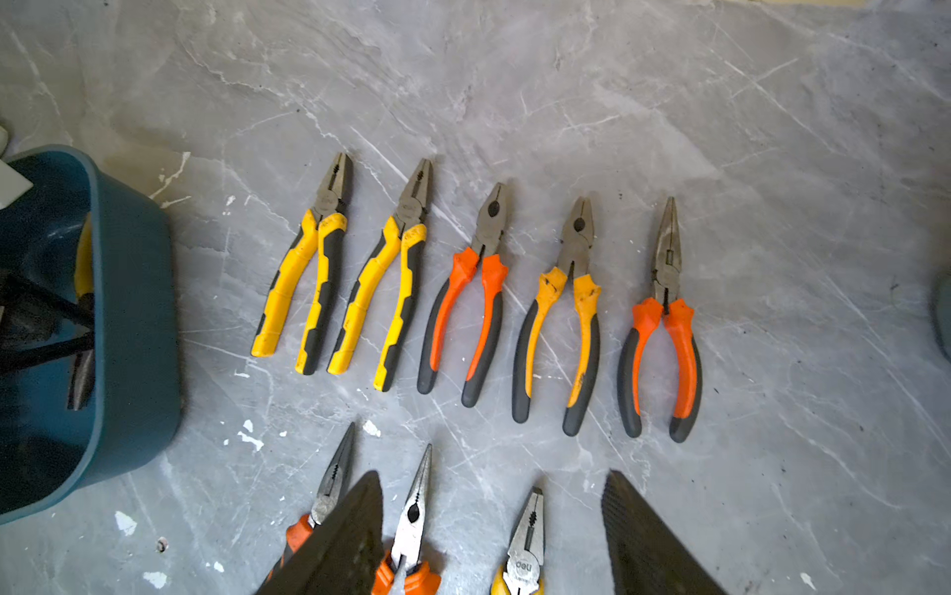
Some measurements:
Input: Listing the orange-handled plier seen at (414, 509) and the orange-handled pliers seen at (665, 304) by position from left to right, someone accidentally reversed the order. Which ended up last, the orange-handled plier seen at (414, 509) or the orange-handled pliers seen at (665, 304)?
Output: the orange-handled plier
Input: Rejecting the object shown higher in the frame, which of the orange-handled plier seen at (414, 509) or the orange-handled pliers seen at (665, 304) would be chosen?
Output: the orange-handled plier
Input: Imagine arms parked at each side of the frame. Which arm, left or right, would need to stretch less to reach the orange-handled pliers seen at (665, 304)?
Output: right
